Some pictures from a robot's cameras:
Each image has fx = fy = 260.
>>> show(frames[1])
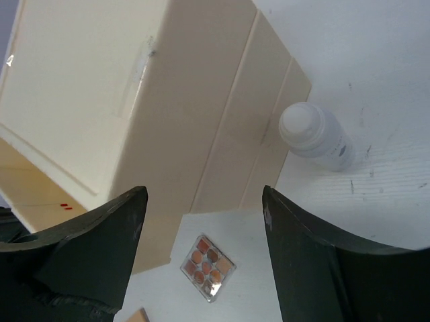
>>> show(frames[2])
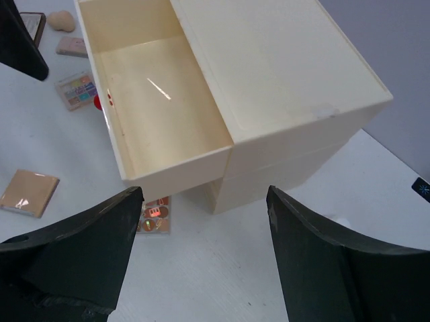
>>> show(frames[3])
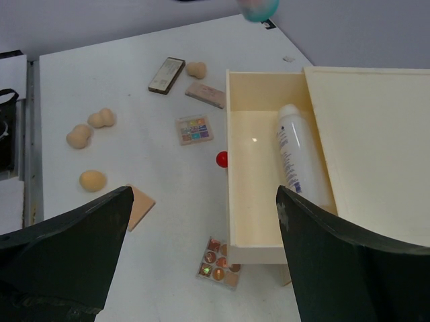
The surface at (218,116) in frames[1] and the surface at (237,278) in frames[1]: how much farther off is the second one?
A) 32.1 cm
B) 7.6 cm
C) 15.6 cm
C
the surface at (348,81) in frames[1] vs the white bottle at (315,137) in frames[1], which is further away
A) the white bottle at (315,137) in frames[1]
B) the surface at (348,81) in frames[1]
B
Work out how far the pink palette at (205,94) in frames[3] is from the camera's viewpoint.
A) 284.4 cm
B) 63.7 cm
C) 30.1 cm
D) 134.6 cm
B
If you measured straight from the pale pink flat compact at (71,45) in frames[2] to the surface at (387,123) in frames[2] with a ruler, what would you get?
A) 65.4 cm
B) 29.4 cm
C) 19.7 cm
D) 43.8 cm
A
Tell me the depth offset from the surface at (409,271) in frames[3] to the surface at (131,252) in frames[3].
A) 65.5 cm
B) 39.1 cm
B
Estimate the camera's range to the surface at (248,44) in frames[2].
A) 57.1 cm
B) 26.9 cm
B
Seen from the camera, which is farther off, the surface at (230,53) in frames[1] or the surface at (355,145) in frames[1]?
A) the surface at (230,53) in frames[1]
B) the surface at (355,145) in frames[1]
B
